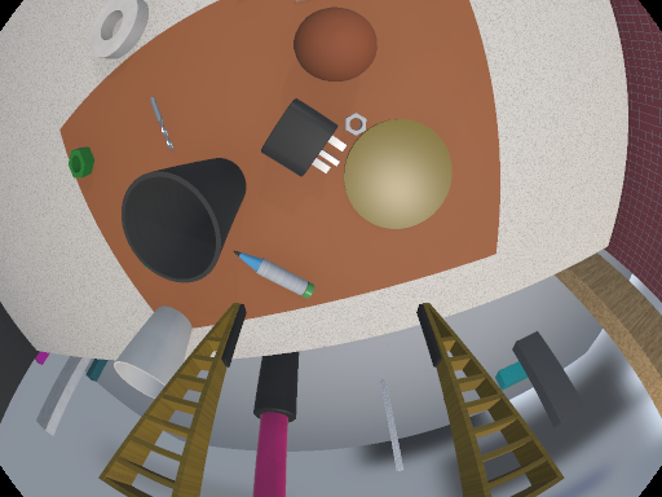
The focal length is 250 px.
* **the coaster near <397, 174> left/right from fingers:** right: 2.3 inches
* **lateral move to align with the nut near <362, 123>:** right: 1.0 inches
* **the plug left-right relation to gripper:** left
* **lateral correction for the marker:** left
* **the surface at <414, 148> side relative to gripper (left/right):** right
